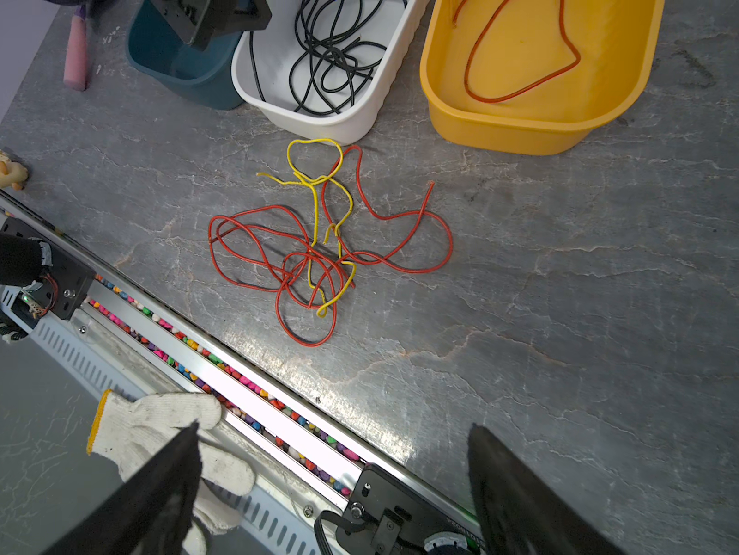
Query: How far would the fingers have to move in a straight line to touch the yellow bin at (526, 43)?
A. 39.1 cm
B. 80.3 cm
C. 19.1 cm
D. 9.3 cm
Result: A.
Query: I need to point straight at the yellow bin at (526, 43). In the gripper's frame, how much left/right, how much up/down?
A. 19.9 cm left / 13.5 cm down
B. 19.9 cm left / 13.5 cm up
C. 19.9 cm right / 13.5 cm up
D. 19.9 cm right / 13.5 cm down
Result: C.
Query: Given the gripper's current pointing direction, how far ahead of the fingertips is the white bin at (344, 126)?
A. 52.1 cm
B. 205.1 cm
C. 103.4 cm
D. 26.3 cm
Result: D.
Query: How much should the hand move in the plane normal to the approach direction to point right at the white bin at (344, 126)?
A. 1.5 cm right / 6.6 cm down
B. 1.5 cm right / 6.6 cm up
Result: B.
